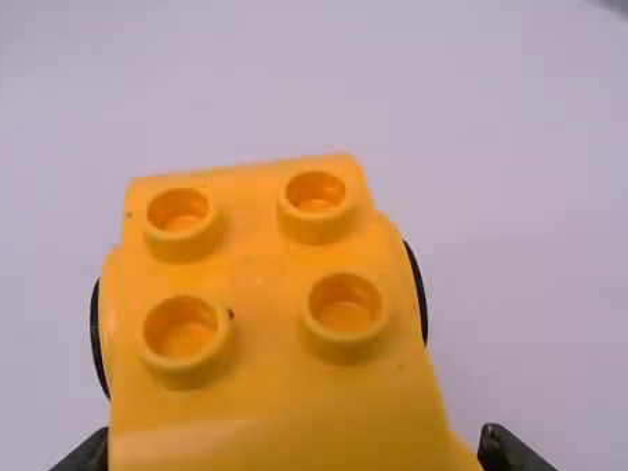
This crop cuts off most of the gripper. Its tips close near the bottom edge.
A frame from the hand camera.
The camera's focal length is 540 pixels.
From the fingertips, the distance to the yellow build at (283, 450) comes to 1.6 in.
